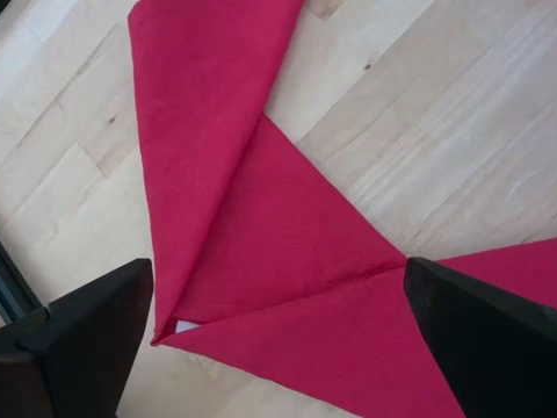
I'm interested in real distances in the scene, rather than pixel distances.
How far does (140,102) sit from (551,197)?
0.893ft

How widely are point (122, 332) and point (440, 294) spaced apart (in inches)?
2.99

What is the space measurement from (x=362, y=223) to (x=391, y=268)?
3.3 cm

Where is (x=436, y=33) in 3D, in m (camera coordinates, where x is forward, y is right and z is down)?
(0.251, 0.102, -0.114)

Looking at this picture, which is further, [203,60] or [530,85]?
[203,60]

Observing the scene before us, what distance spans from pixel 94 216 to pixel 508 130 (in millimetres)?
298

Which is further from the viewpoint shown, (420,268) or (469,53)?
(469,53)

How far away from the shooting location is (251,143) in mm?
260

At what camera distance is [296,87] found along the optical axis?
267mm

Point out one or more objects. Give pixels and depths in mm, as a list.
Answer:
- red cloth [245,209]: 257 mm

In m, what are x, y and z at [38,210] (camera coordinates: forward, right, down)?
(0.306, -0.207, 0.002)

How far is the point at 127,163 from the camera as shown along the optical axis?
0.29 meters

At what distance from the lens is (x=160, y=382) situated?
0.27 meters

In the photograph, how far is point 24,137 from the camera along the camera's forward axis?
31.7 cm

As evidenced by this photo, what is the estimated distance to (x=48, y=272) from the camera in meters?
0.30

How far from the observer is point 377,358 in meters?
0.23

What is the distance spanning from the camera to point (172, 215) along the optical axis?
10.12 inches
